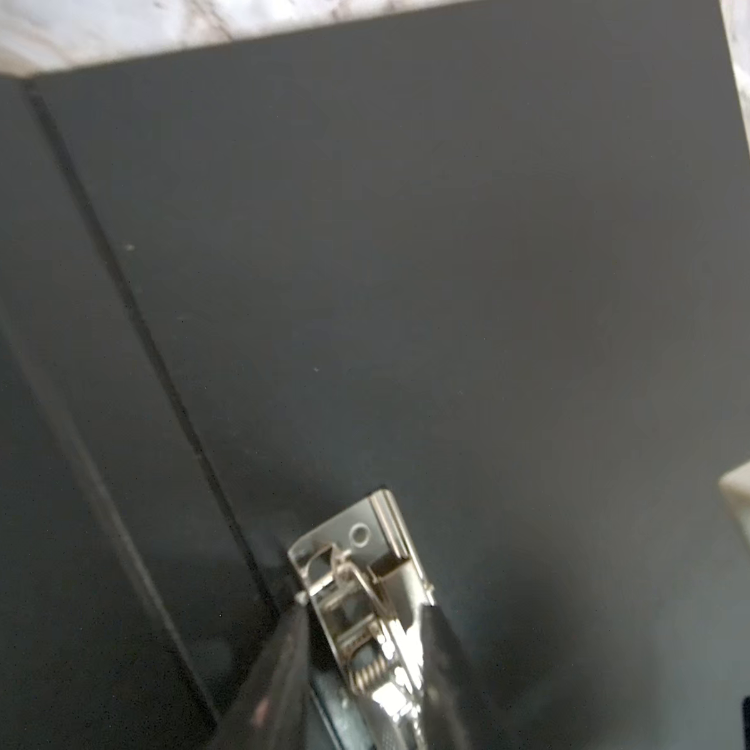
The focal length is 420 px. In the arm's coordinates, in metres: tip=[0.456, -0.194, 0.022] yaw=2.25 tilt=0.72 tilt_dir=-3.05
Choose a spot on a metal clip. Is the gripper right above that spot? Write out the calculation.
Metal clip: pixel (357, 566)
Spot straight below the gripper: (351, 631)
Offset right in the image ≈ 0.002 m
Offset up in the image ≈ 0.014 m
Image right, in the arm's axes = (cos(yaw), sin(yaw)) = (cos(2.25), sin(2.25)) = (-0.628, 0.778)
Image up, in the arm's axes = (-sin(yaw), cos(yaw)) = (-0.778, -0.628)
Move = offset right * image right + offset up * image up = 0.002 * (-0.628, 0.778) + 0.014 * (-0.778, -0.628) = (-0.012, -0.007) m
Target = tip + move = (0.456, -0.194) + (-0.012, -0.007) = (0.444, -0.201) m
Distance to move = sqrt((-0.012)^2 + (-0.007)^2) = 0.014 m
Lined up (within 0.02 m)? 0.014 < 0.02, so yes
